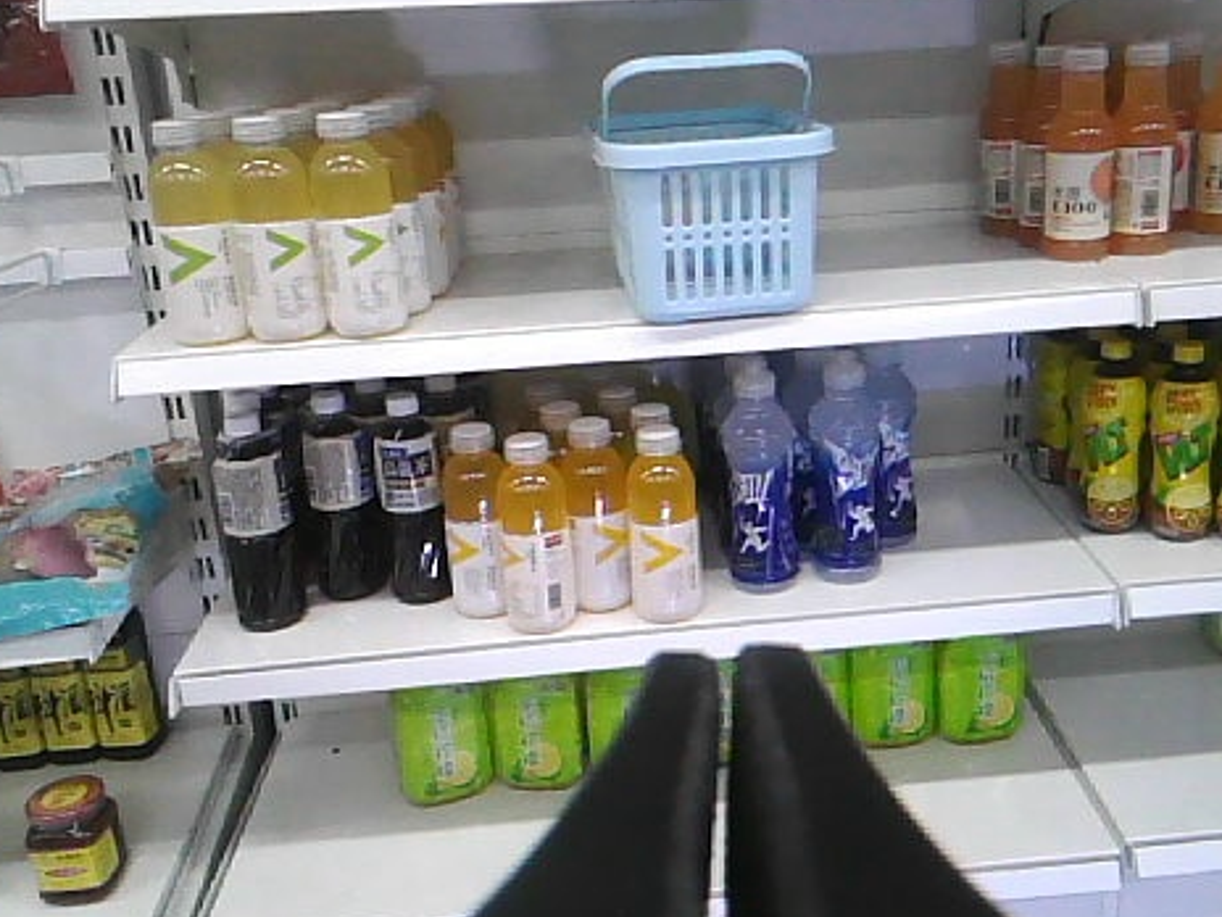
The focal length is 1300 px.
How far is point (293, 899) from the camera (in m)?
1.263
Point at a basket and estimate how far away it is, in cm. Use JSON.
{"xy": [712, 188], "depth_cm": 105.5}
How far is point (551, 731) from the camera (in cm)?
138.6
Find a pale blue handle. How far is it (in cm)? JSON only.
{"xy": [659, 64], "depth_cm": 103.5}
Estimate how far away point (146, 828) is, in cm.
136.7
